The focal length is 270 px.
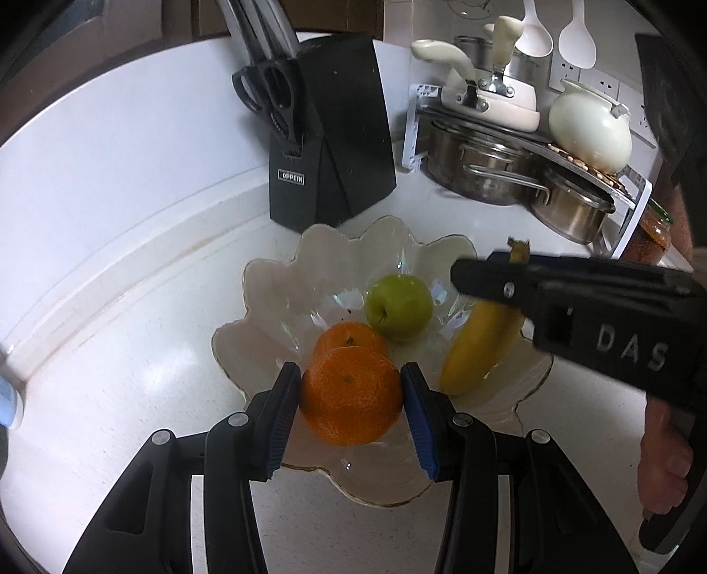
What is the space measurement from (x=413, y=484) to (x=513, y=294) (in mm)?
86

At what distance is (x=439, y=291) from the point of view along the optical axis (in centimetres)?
20.2

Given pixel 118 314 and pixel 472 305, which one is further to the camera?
pixel 118 314

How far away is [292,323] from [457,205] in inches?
12.45

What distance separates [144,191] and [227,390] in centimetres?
22.8

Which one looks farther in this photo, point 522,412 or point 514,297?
point 522,412

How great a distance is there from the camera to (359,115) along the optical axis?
0.761ft

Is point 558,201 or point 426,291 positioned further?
point 558,201

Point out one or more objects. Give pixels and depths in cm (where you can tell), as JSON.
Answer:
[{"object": "green apple", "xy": [399, 306], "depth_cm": 17.7}, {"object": "white kettle", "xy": [590, 128]}, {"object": "black knife block", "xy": [329, 133], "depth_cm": 21.9}, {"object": "scalloped glass bowl", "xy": [274, 283]}]

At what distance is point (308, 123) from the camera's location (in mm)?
207

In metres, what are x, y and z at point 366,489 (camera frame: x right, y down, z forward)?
(0.007, 0.078, 0.091)

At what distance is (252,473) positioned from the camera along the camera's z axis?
0.201 ft

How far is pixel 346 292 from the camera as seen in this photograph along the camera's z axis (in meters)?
0.22

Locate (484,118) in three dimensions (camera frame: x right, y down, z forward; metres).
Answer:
(0.195, -0.264, 0.295)

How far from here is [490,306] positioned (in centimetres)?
11.3

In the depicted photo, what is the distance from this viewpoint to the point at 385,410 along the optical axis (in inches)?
3.86

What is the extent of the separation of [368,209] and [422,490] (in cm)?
32.6

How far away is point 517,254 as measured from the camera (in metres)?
0.10
